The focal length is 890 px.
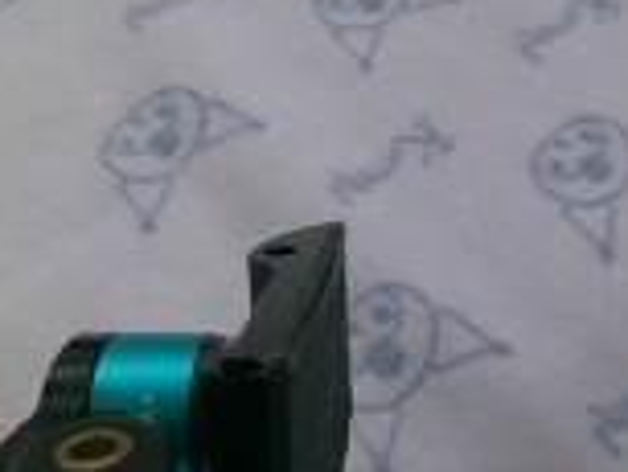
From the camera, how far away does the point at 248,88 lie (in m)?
0.176

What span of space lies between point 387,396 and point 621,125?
0.070 meters

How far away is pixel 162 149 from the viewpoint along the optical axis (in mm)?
169

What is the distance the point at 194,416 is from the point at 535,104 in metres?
0.110

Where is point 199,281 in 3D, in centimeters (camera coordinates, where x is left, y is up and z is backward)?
(1.8, -0.8, -15.2)

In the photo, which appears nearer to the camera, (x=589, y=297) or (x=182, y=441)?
(x=182, y=441)

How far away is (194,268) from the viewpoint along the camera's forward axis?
0.503 feet

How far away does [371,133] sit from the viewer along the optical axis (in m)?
0.166

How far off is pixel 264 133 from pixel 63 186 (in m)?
0.037

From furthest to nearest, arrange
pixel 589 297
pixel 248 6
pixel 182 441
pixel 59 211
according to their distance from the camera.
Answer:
pixel 248 6 > pixel 59 211 > pixel 589 297 > pixel 182 441

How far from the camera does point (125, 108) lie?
0.175m

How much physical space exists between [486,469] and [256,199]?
0.063m

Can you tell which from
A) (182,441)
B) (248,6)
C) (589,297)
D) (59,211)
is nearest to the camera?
(182,441)

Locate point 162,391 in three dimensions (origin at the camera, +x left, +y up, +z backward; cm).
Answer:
(1.3, -1.4, -8.1)

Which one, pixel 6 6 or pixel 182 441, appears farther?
pixel 6 6

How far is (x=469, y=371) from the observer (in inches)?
5.40

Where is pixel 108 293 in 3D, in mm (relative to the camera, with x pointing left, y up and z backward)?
(33, -10, -152)

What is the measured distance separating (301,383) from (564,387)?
0.070m

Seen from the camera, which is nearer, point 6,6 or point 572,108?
point 572,108

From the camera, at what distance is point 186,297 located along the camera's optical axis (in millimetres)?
150

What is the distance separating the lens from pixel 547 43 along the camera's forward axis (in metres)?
0.175

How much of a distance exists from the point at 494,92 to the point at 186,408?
0.109 m

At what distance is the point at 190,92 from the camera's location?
0.176m
